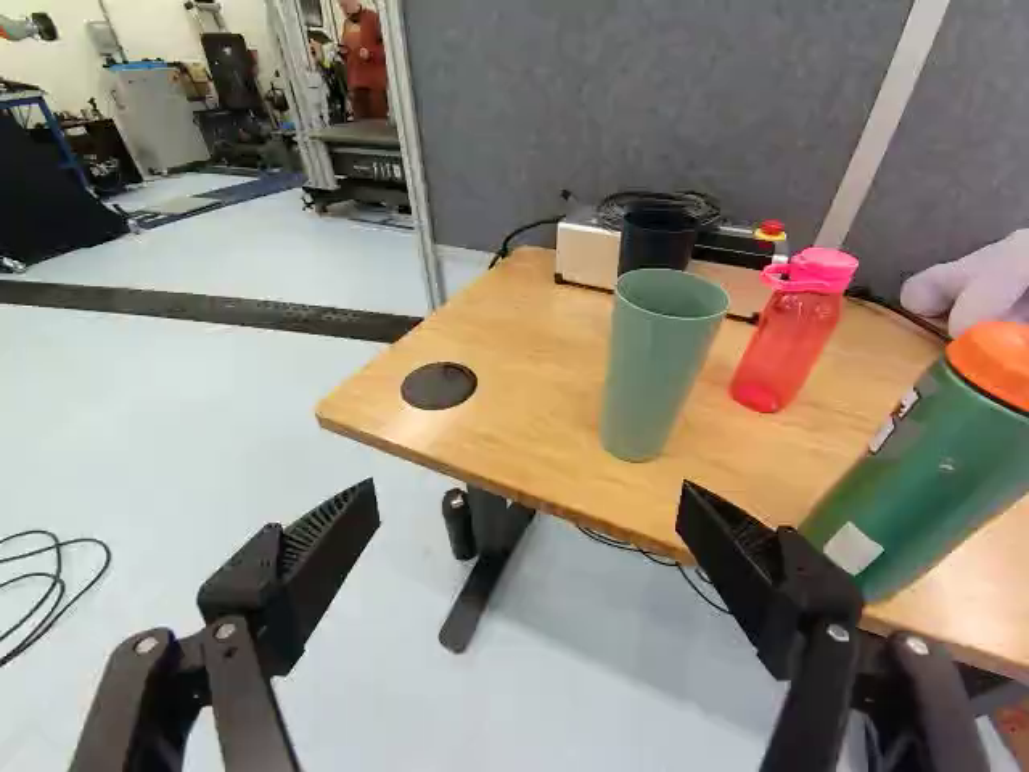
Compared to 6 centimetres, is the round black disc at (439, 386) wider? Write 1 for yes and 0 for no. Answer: 1
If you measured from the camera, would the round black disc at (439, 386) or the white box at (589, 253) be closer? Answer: That's the round black disc.
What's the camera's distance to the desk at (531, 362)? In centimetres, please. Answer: 51.5 centimetres.
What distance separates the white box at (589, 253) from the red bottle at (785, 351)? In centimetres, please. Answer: They're about 36.1 centimetres apart.
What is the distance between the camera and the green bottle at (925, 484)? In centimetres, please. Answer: Estimated at 21.0 centimetres.
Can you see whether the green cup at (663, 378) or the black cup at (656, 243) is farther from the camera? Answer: I'd go with the black cup.
